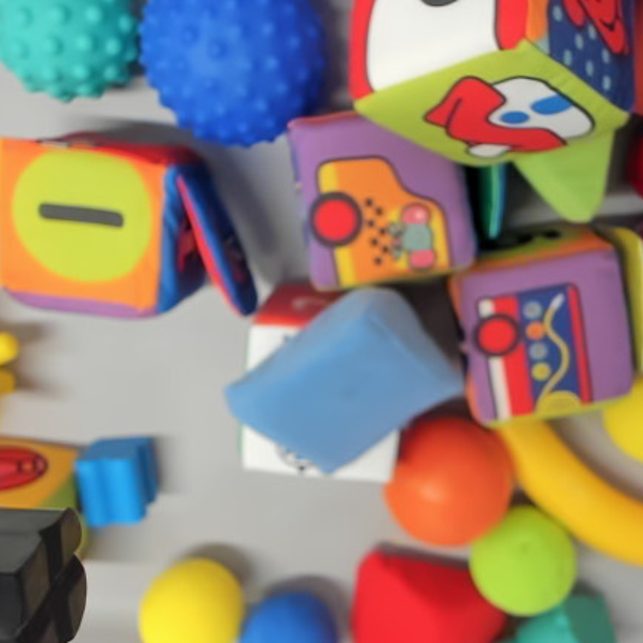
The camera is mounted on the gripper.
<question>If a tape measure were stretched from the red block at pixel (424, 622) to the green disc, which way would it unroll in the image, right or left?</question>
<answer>Left</answer>
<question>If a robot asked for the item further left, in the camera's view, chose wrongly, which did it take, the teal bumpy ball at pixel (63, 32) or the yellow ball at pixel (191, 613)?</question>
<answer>The yellow ball</answer>
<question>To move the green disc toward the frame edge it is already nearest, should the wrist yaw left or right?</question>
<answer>Right</answer>
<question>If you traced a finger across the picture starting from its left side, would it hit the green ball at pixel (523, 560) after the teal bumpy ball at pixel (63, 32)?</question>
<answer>Yes</answer>
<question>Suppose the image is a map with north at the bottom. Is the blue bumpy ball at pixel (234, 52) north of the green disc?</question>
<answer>No</answer>
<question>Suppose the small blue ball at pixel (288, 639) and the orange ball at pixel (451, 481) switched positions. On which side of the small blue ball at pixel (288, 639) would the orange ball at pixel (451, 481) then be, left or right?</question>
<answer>Left</answer>
